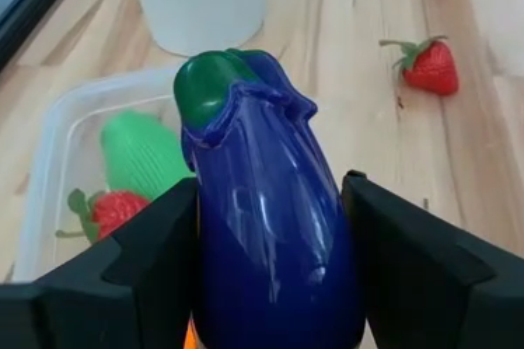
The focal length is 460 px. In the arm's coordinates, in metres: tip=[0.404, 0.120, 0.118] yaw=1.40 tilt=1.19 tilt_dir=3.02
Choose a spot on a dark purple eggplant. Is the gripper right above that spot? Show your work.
Dark purple eggplant: pixel (262, 209)
Spot straight below the gripper: (268, 196)
Error right in the picture ≈ -0.001 m
Error up in the picture ≈ -0.019 m
Picture right, in the arm's axes = (cos(yaw), sin(yaw)) = (cos(1.40), sin(1.40)) = (0.170, 0.985)
Picture up, in the arm's axes = (-sin(yaw), cos(yaw)) = (-0.985, 0.170)
Move = error right × picture right + error up × picture up = -0.001 × (0.170, 0.985) + (-0.019) × (-0.985, 0.170) = (0.019, -0.004) m
Target = tip + move = (0.404, 0.120) + (0.019, -0.004) = (0.423, 0.116) m
Distance to move = √(0.019² + (-0.004)²) = 0.019 m
Lined up (within 0.02 m)? 0.019 < 0.02, so yes
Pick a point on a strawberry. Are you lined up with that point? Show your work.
Strawberry: pixel (109, 209)
Spot straight below the gripper: (268, 196)
Error right in the picture ≈ -0.066 m
Error up in the picture ≈ 0.045 m, ignoring height (the point only appears below the landing spot because of the viewpoint)
Picture right, in the arm's axes = (cos(yaw), sin(yaw)) = (cos(1.40), sin(1.40)) = (0.170, 0.985)
Picture up, in the arm's axes = (-sin(yaw), cos(yaw)) = (-0.985, 0.170)
Move = error right × picture right + error up × picture up = -0.066 × (0.170, 0.985) + 0.045 × (-0.985, 0.170) = (-0.056, -0.057) m
Target = tip + move = (0.404, 0.120) + (-0.056, -0.057) = (0.348, 0.063) m
Distance to move = √((-0.056)² + (-0.057)²) = 0.080 m
Lined up (within 0.02 m)? 0.080 ≥ 0.02, so no
